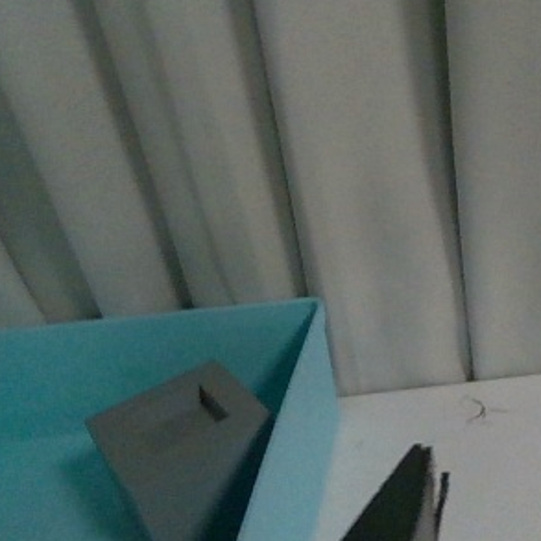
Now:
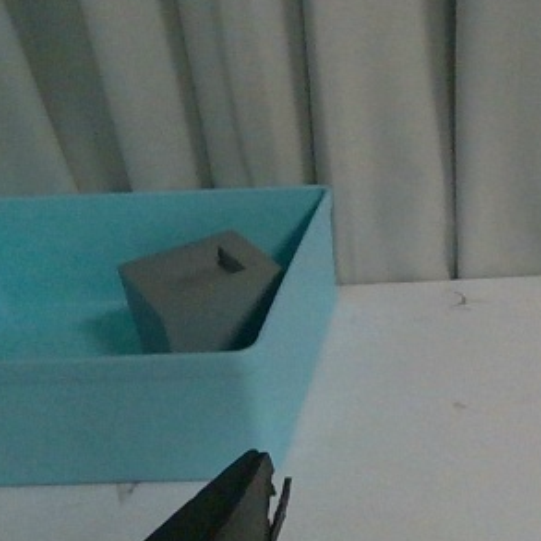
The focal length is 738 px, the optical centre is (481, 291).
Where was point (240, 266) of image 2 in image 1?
[224, 412]
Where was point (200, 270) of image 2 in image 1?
[180, 414]
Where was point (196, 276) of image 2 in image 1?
[176, 420]
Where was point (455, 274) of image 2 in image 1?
[470, 375]
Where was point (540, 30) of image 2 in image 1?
out of view
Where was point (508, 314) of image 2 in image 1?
[534, 426]
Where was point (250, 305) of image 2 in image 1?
[236, 462]
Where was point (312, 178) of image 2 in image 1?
[302, 285]
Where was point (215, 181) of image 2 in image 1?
[191, 297]
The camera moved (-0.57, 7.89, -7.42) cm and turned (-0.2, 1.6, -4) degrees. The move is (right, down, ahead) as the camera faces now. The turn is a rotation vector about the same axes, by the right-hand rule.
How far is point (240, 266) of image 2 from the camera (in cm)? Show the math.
Same point in image 1: (224, 412)
Lens distortion: small
Corrected for the turn = (224, 412) rotated by (0.2, -1.6, 4) degrees = (193, 391)
Shift in y = 391 - 266 = 125 px
Pixels from centre = 391 - 291 = 100 px
Depth = (focal length * move down - pixels from centre * move ahead) / shift = (738 * 7.89 - 100 * (-7.42)) / 125 = (5822.82 - (-742)) / 125 = 6564.82 / 125 = 52.5 cm
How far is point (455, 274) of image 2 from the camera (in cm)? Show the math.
Same point in image 1: (470, 375)
Lens distortion: small
Corrected for the turn = (470, 375) rotated by (0.2, -1.6, 4) degrees = (444, 371)
Shift in y = 371 - 274 = 97 px
Pixels from centre = 371 - 291 = 80 px
Depth = (focal length * move down - pixels from centre * move ahead) / shift = (738 * 7.89 - 80 * (-7.42)) / 97 = (5822.82 - (-593.6)) / 97 = 6416.42 / 97 = 66.1 cm
